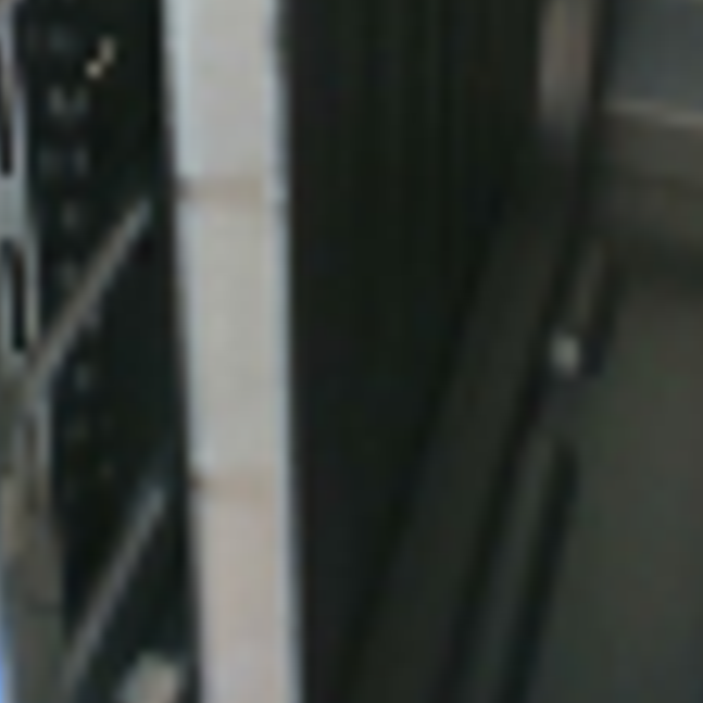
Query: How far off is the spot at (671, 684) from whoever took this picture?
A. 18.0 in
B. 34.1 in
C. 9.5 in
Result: C
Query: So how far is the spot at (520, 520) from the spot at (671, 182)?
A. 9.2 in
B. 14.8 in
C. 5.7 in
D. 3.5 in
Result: D
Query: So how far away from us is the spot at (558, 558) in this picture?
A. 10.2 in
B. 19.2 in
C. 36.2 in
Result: A
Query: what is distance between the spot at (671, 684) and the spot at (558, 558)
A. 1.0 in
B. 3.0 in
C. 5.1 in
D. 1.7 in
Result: A
